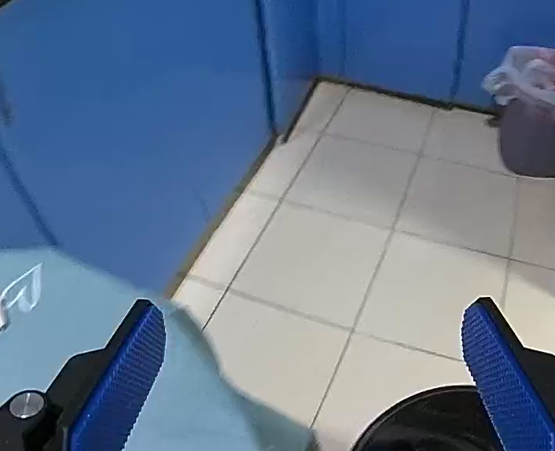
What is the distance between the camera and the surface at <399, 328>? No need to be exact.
about 99 centimetres
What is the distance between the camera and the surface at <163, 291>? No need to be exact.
about 107 centimetres
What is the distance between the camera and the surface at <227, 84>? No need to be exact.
about 108 centimetres
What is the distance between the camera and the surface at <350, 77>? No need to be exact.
about 155 centimetres
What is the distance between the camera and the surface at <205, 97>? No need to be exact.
about 101 centimetres
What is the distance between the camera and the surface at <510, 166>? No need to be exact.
about 126 centimetres
